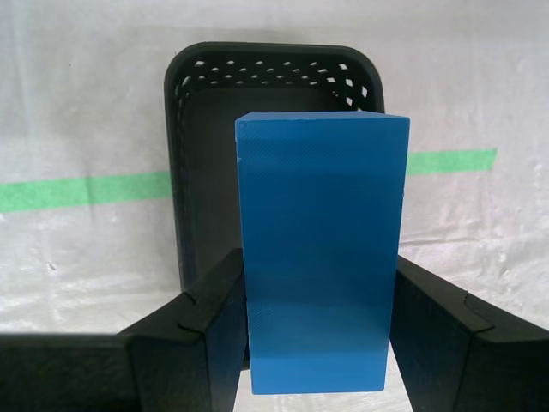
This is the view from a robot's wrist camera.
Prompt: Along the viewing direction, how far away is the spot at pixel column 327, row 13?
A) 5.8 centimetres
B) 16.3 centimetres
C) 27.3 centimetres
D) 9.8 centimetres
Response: C

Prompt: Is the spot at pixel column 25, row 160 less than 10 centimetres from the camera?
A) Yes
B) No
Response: B

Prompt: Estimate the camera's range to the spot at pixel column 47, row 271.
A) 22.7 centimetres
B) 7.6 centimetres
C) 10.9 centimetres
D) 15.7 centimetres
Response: A

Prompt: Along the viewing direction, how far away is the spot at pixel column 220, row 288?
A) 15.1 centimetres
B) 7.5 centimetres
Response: B

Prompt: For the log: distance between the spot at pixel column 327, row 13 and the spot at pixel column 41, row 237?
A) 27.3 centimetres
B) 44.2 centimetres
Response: A

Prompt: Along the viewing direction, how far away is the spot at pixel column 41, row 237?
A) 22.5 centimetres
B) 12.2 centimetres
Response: A

